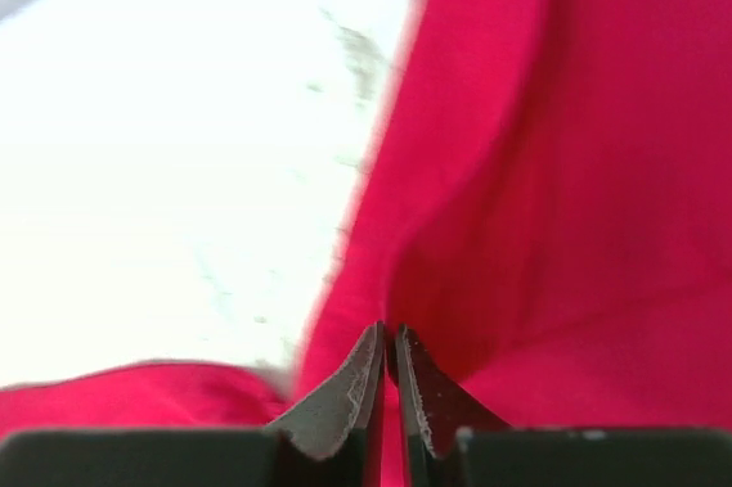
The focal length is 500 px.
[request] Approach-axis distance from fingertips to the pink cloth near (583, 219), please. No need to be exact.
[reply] I'd say 3 centimetres.
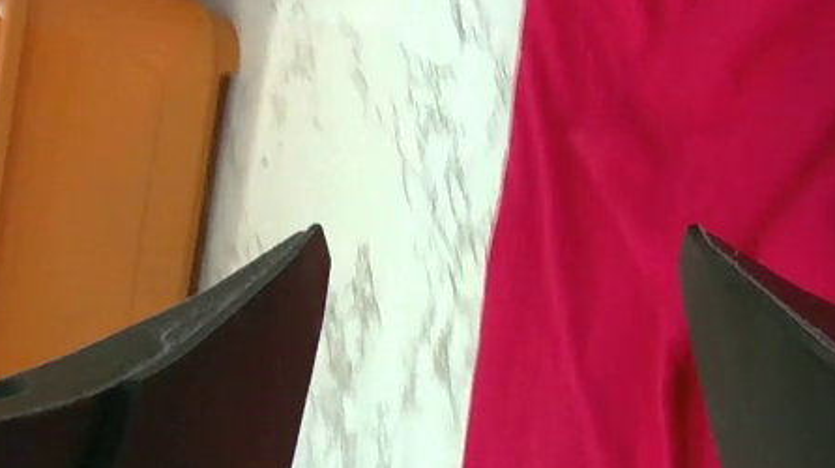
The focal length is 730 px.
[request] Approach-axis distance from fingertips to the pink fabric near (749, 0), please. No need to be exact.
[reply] I'd say 14 centimetres.
